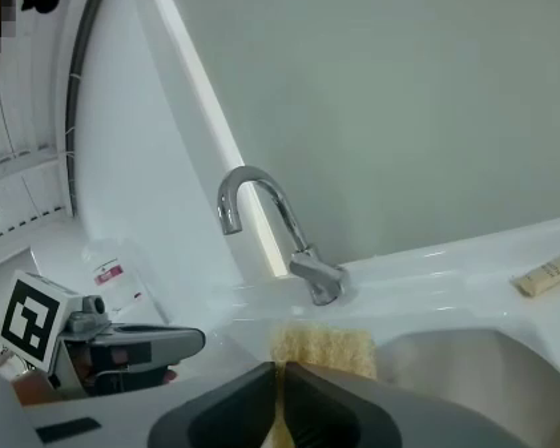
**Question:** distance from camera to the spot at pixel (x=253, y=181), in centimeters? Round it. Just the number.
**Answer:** 29

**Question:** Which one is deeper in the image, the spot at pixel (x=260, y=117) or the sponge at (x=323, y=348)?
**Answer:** spot at pixel (x=260, y=117)

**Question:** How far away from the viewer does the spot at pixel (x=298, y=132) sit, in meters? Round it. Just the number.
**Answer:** 0.51

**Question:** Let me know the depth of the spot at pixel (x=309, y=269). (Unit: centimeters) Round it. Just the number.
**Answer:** 33

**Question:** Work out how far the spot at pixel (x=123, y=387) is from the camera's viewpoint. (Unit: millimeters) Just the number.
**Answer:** 120

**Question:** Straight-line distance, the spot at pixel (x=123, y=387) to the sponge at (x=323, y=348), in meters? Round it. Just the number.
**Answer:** 0.19

